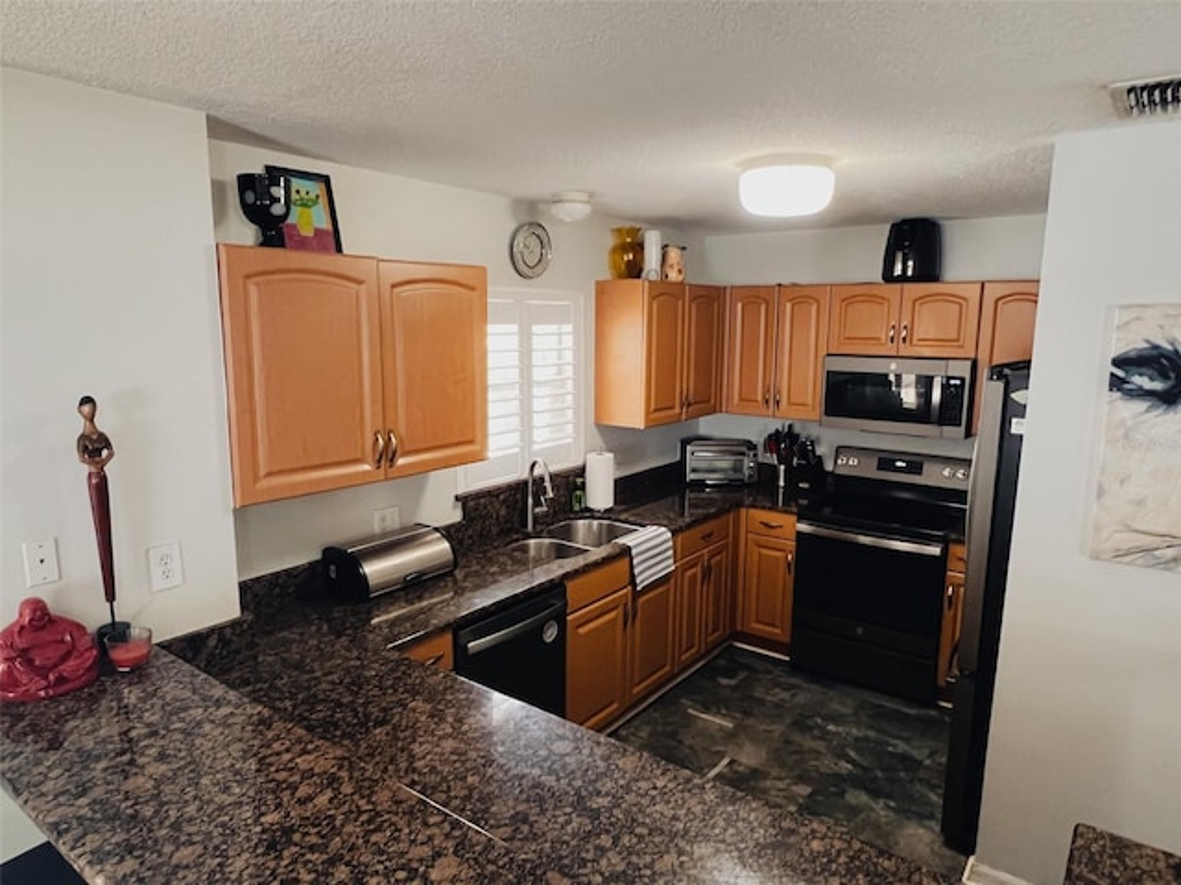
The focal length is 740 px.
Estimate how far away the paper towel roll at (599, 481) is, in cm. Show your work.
Edge pixels: (600, 450), (600, 512)
Real size ≈ 30.9 cm
Apparent size = 512 - 450 = 62 px
Distance from the camera = focal length × real size / apparent size = 740 × 30.9 / 62 = 368.8 cm
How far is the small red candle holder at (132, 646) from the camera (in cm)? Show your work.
Edge pixels: (129, 625), (128, 672)
Real size ≈ 11.3 cm
Apparent size = √((129 - 128)² + (672 - 625)²) = 47 px
Distance from the camera = focal length × real size / apparent size = 740 × 11.3 / 47 = 177.9 cm
